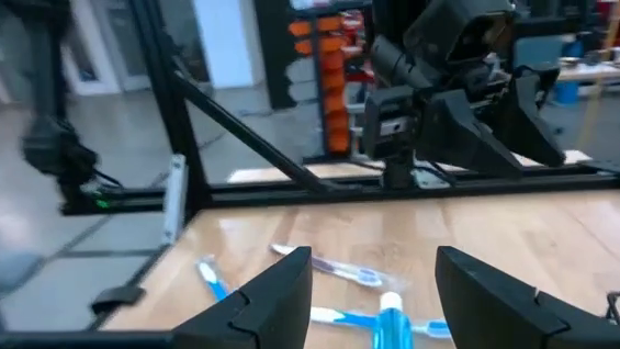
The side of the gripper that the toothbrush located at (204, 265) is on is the left.
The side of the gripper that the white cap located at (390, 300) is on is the right.
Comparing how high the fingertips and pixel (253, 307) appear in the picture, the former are higher.
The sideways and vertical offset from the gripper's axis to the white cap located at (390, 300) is 4.1 cm right and 17.0 cm down.
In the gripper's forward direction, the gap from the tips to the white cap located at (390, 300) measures 20.8 cm.
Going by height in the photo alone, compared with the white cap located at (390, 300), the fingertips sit higher.
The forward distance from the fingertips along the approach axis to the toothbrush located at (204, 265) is 32.1 cm.
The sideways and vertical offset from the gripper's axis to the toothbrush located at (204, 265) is 19.5 cm left and 19.7 cm down.
